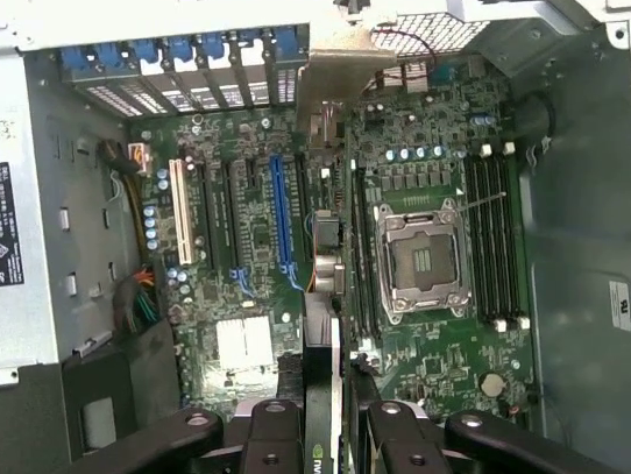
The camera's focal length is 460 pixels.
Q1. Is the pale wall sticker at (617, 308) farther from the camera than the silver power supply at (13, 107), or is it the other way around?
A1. The pale wall sticker.

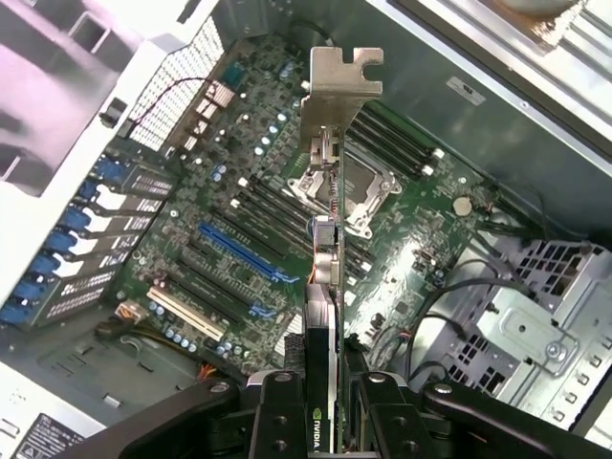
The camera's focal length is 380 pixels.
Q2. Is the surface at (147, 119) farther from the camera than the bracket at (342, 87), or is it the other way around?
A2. The surface at (147, 119).

